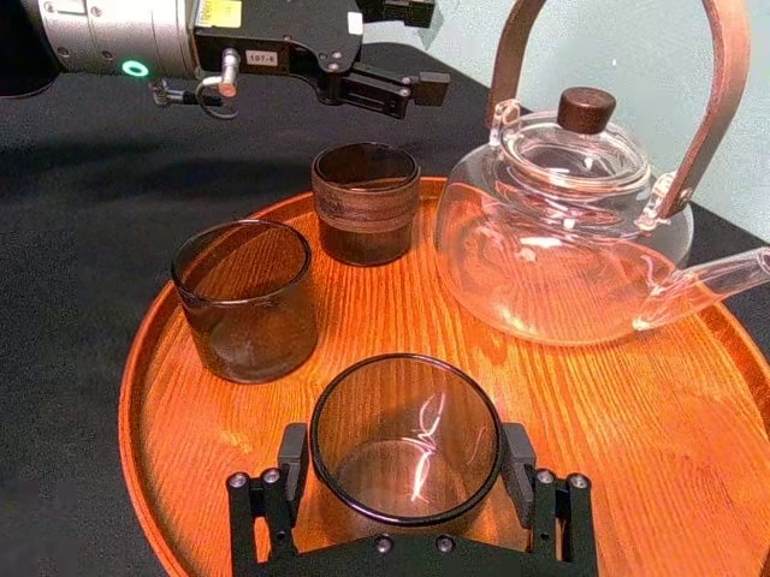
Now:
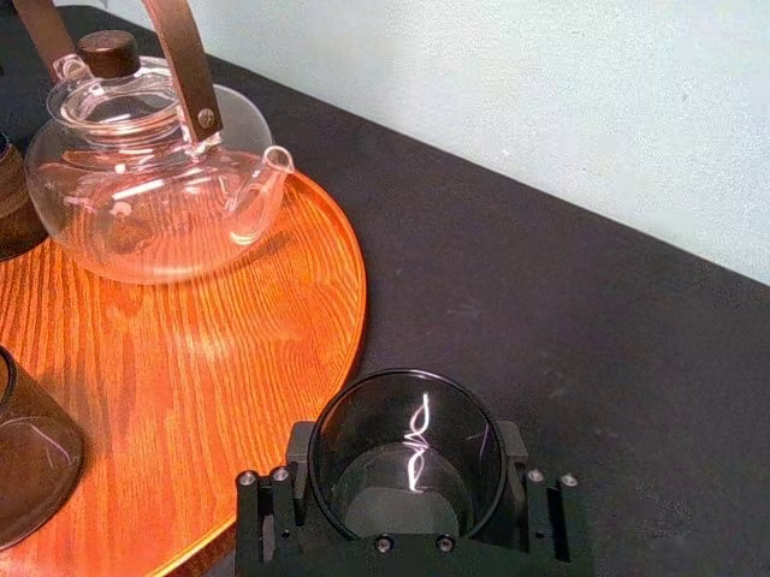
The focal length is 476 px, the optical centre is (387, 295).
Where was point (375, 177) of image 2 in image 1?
hidden
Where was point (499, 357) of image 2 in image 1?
out of view
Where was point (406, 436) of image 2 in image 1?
out of view
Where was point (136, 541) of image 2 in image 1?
out of view
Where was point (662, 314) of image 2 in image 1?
out of view
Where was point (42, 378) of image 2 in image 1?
hidden
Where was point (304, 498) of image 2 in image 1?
on the gripper
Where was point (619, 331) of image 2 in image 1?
out of view
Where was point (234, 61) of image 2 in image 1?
hidden
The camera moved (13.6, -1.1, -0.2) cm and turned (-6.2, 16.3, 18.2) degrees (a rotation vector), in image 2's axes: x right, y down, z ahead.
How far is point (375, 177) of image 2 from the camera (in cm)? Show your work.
Match in image 1: hidden, so can't triangulate
Depth ≈ 36.9 cm
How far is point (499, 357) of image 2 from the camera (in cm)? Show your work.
Match in image 1: out of view, so can't triangulate
Depth ≈ 25.1 cm
